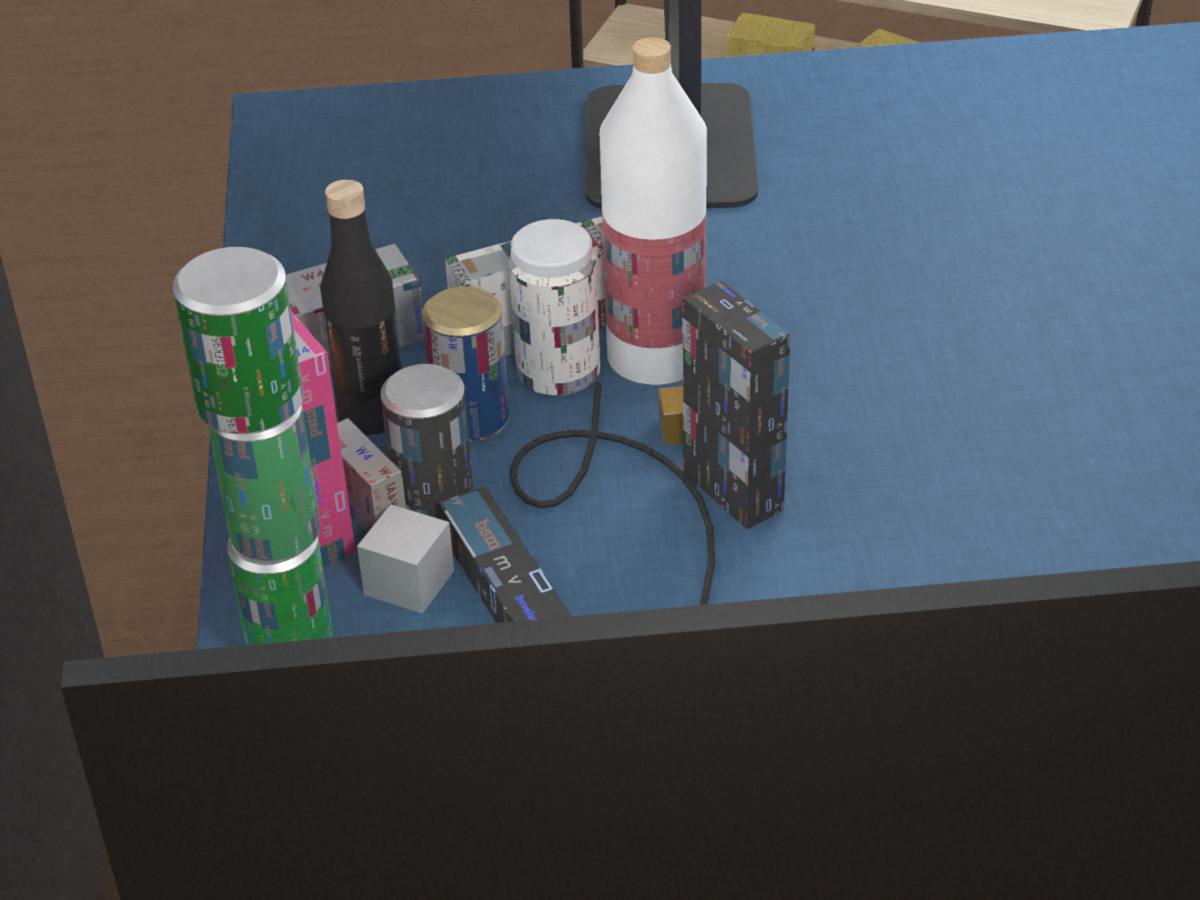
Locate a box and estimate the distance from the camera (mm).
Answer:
[498, 560], 1659 mm

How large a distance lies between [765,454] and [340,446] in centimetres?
34.2

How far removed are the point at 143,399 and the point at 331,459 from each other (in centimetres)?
178.4

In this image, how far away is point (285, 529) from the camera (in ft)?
4.987

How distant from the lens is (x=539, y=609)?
1.617m

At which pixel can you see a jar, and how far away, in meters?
(554, 307), 1.798 meters

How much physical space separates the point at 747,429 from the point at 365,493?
12.16 inches

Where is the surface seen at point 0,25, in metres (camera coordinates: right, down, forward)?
(-1.198, -0.849, 4.273)

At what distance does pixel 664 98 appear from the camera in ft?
5.629

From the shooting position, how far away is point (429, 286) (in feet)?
6.550

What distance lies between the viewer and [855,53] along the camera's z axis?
2294mm

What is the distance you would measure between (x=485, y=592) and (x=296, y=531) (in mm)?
191

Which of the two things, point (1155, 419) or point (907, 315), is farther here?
point (907, 315)

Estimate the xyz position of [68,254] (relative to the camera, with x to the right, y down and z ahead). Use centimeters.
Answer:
(-91.1, -33.5, 366.4)

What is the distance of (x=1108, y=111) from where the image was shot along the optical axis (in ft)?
7.193

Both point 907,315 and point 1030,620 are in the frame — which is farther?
point 907,315

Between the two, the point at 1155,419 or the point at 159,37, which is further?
the point at 159,37

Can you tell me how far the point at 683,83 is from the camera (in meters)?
2.083

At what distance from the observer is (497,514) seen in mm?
1699
